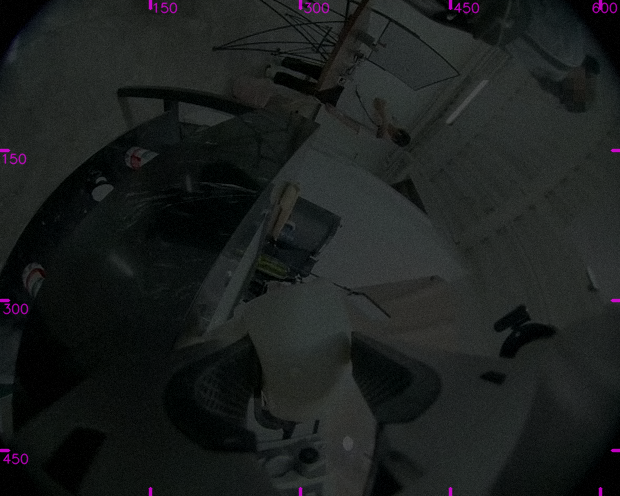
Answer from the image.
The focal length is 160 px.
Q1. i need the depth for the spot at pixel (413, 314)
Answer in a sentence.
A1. In camera coordinates, the spot at pixel (413, 314) has a depth of 479.8 cm.

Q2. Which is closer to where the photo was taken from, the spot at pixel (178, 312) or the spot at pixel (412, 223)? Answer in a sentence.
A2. Checking the spot at pixel (178, 312) against the spot at pixel (412, 223), the one with less depth is the spot at pixel (178, 312).

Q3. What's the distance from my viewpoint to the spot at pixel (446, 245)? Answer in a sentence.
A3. Looking through the camera, the spot at pixel (446, 245) is about 121.7 cm away.

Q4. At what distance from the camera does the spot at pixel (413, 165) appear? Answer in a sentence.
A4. The distance between the lens and the spot at pixel (413, 165) is 285.7 cm.

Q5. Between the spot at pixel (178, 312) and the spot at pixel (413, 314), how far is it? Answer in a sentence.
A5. The estimated distance from the spot at pixel (178, 312) to the spot at pixel (413, 314) is 645.3 cm.

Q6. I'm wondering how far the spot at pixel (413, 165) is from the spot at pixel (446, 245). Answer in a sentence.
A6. The Euclidean distance from the spot at pixel (446, 245) to the spot at pixel (413, 165) measures 256.5 cm.

